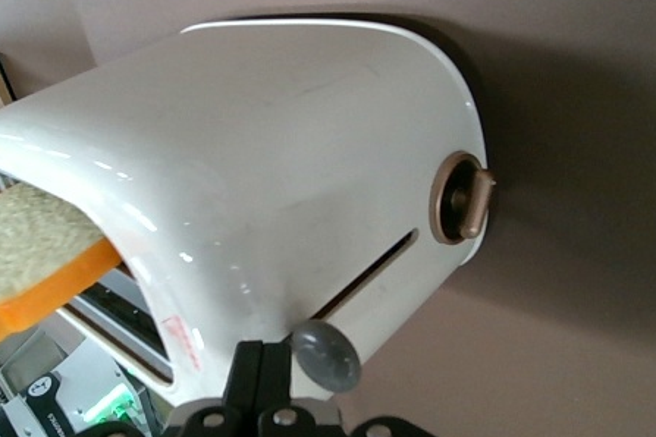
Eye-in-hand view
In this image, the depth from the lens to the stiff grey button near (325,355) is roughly 17cm.
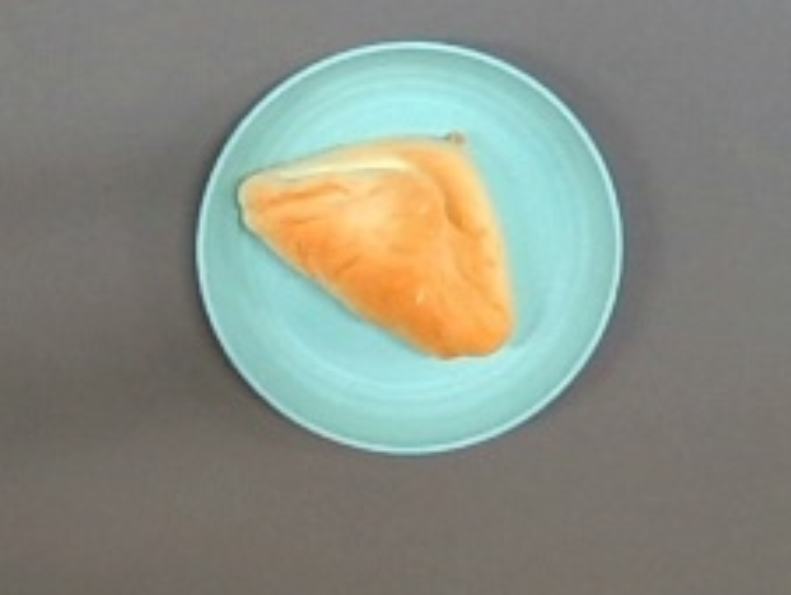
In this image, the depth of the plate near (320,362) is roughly 66cm.
